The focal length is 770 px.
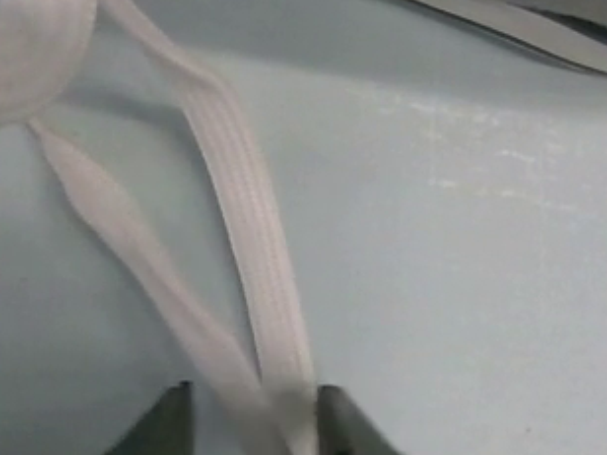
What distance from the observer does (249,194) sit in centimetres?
14.5

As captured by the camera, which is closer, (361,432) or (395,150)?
(361,432)

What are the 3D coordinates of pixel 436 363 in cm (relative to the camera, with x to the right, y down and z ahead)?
(2.7, 2.8, 15.6)

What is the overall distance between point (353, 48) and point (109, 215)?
5.5 centimetres

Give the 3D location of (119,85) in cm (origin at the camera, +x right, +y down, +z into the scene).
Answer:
(-3.4, -2.6, 14.3)

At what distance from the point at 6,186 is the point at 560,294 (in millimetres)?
110

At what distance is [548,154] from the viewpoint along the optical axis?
0.489 feet

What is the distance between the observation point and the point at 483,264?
0.152m

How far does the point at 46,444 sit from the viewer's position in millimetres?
155

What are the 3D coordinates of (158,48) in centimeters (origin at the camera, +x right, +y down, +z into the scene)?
(-2.6, -3.2, 14.1)

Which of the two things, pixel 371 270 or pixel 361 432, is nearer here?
pixel 361 432

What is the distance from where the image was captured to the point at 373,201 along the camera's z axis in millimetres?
149

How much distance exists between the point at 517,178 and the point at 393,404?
5.1 cm

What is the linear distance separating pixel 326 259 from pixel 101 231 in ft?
0.143

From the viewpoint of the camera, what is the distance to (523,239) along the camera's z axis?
5.97 inches

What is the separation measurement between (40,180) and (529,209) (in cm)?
9.3

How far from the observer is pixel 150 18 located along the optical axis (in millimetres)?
140

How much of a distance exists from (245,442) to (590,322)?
74 mm

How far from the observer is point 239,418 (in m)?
0.155

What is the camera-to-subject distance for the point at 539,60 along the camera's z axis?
0.146 metres
